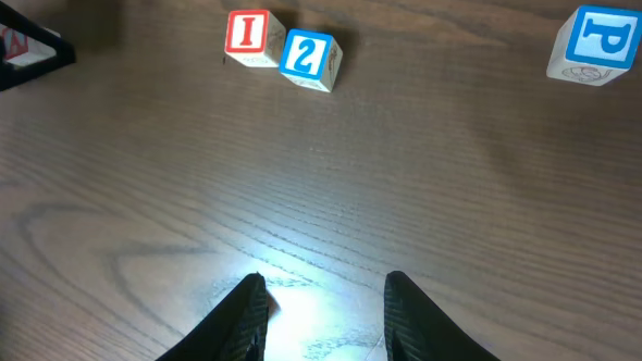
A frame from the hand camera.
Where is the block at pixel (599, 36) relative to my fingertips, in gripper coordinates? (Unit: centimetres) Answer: right 13.9 cm / up 5.9 cm / forward 11.7 cm
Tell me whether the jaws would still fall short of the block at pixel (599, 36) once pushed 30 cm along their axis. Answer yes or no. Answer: no
